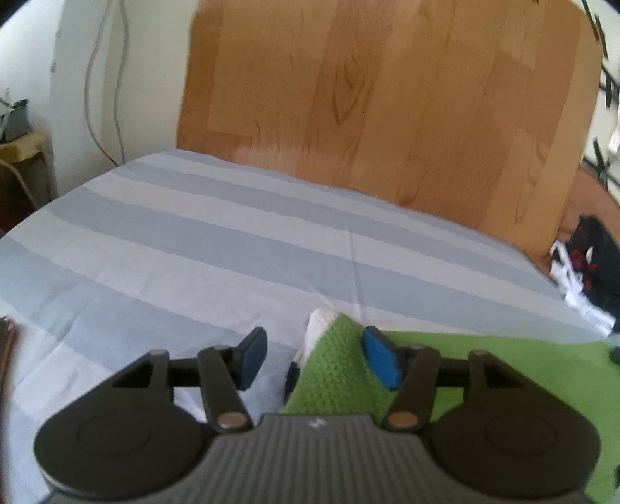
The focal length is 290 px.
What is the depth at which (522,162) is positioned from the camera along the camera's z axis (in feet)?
1.376

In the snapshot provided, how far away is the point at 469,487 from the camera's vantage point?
0.115 ft

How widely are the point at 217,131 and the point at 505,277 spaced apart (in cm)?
54.7

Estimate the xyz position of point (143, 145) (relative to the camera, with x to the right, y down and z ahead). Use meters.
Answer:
(-0.364, -0.252, 0.493)

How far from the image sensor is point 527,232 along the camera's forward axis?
488mm

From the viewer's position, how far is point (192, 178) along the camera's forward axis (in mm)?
392

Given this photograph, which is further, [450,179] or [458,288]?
[450,179]

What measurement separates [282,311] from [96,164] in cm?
58.5

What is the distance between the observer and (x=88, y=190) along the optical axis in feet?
0.995

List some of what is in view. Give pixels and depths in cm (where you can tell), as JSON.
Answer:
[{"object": "striped bed sheet", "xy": [217, 240], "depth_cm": 28.1}, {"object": "green garment", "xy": [333, 368]}, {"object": "wooden headboard", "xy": [388, 101], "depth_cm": 41.7}]

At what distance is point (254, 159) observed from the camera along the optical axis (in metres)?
0.502

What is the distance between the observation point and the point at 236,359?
100 mm

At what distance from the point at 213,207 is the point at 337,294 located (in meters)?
0.191

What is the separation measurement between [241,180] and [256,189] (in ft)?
0.130

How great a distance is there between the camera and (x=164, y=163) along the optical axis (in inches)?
16.62

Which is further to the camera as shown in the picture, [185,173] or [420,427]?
[185,173]

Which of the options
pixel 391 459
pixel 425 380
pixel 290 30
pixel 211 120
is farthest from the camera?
pixel 211 120

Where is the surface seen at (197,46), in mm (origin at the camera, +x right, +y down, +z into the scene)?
(-216, -397, 384)
